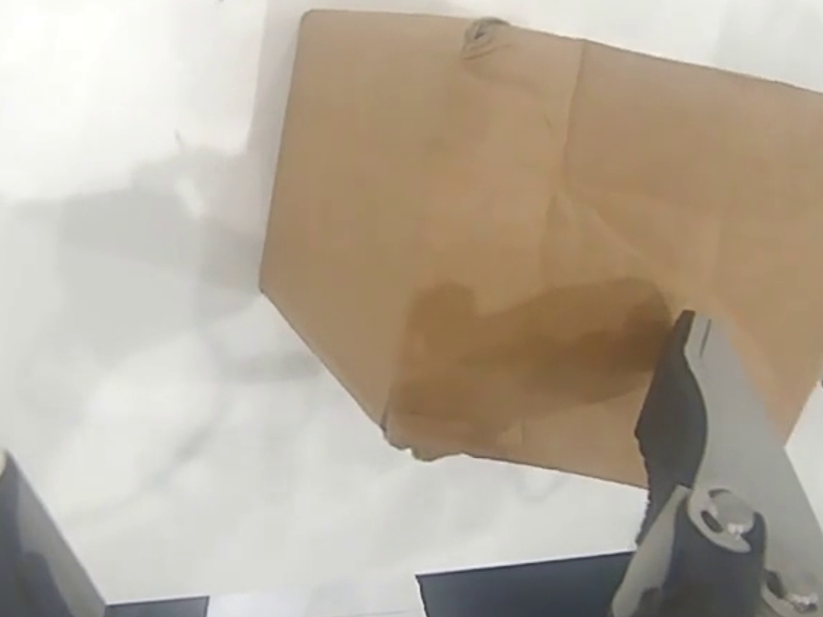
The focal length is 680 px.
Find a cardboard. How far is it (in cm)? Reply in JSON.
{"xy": [500, 212], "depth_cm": 11.4}
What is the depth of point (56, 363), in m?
0.182
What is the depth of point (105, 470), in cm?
20.1
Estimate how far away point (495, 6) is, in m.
0.197
